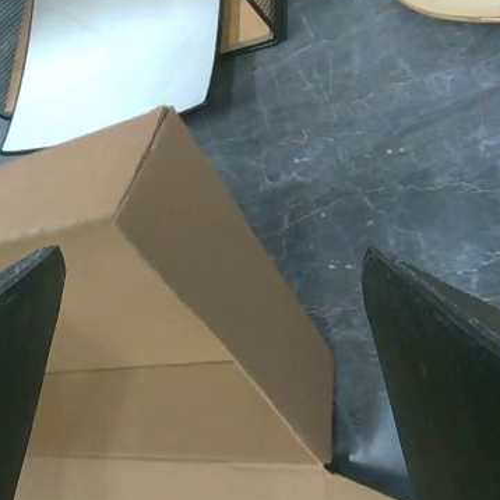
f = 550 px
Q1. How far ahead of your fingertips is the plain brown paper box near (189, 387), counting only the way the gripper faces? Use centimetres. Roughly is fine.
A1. 4 centimetres

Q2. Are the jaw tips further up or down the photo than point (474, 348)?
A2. up

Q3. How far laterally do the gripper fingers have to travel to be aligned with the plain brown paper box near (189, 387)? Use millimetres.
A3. 17 millimetres left

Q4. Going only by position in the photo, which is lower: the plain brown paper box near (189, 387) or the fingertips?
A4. the plain brown paper box near (189, 387)

